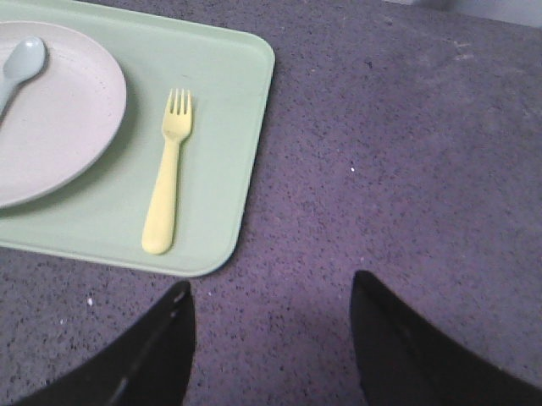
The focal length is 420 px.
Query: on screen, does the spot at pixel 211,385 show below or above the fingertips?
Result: below
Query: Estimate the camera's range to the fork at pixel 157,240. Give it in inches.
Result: 12.3
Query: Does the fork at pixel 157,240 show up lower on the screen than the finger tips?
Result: no
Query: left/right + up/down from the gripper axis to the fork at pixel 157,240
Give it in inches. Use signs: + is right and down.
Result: -3.5, 2.9
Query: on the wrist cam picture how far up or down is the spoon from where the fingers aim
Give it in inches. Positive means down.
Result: -1.9
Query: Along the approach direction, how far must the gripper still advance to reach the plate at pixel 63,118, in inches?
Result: 10.6
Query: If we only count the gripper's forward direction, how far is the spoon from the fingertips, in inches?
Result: 11.9
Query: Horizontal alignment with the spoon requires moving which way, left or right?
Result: left
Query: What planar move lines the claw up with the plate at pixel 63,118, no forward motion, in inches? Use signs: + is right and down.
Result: -7.3, -0.1
